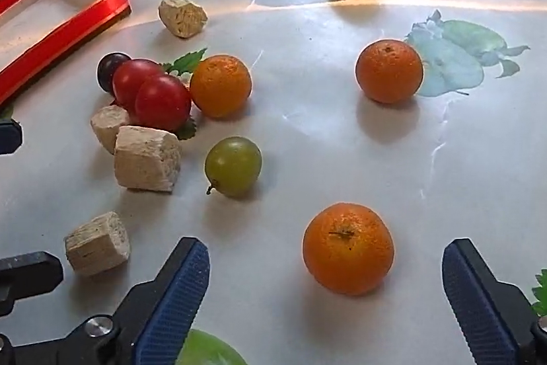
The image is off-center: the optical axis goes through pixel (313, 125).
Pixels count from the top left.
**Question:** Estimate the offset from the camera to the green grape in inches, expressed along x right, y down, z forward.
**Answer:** [-1.6, 0.5, 7.1]

